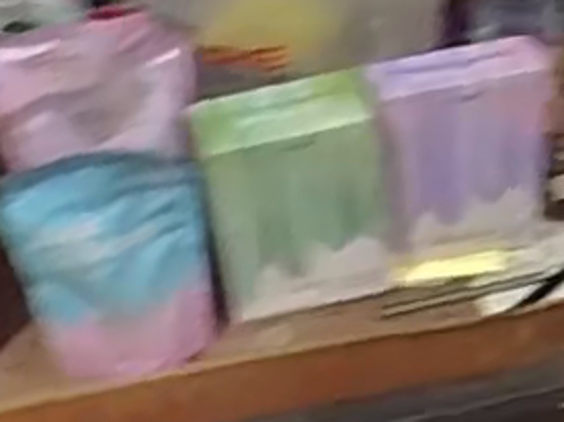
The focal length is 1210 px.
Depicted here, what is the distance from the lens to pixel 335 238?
0.80 m

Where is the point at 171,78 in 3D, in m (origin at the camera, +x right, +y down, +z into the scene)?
(-0.071, -0.085, 0.776)

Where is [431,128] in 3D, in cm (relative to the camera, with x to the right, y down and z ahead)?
(9.2, -5.2, 76.4)

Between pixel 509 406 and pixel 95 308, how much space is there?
310 millimetres

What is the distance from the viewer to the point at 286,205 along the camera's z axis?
0.77 m

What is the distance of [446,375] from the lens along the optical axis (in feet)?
2.67

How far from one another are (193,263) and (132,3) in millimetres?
180

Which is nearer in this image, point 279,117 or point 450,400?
point 279,117

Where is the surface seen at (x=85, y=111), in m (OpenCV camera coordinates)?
(-0.121, -0.061, 0.738)

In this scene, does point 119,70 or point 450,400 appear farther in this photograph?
point 450,400

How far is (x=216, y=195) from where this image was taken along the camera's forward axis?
2.465ft

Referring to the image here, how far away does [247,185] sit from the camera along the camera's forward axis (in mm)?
749

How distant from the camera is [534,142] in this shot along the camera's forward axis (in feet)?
2.61

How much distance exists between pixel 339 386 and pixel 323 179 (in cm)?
13.7

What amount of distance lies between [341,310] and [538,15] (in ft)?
1.25

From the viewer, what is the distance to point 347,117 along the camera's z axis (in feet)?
2.43

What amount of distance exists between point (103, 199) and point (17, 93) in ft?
0.37

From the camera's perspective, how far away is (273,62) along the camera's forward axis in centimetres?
82.2

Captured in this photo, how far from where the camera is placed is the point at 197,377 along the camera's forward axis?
2.500 feet

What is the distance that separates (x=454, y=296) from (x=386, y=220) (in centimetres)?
7.8

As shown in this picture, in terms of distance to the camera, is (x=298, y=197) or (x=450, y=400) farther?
(x=450, y=400)
